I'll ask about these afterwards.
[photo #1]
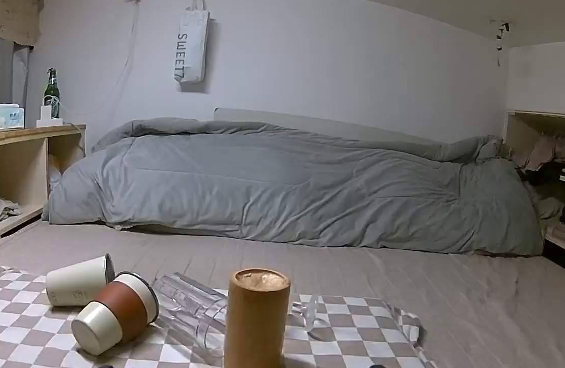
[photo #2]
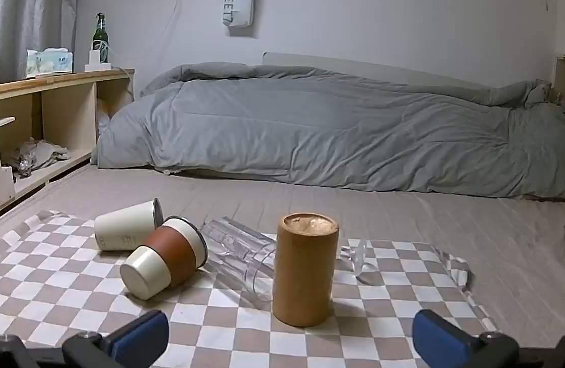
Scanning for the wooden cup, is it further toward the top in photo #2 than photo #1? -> Yes
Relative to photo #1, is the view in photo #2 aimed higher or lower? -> Lower
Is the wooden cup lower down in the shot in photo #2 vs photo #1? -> No
